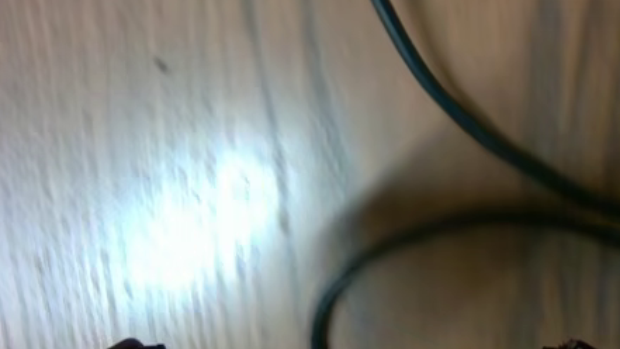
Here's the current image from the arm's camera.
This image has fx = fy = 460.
the spot at pixel (41, 296) distance from viewpoint - 17.3 cm
depth of the spot at pixel (172, 224) - 15.6 cm
point-to-point distance the spot at pixel (148, 85)–the spot at pixel (407, 348) - 11.8 cm
estimated depth of the spot at pixel (148, 85) - 15.1 cm
range to the spot at pixel (267, 75) - 14.2 cm
depth reading for the spot at pixel (283, 176) - 14.4 cm
the spot at pixel (131, 163) depth - 15.7 cm
the spot at pixel (407, 348) depth from viewpoint - 14.2 cm
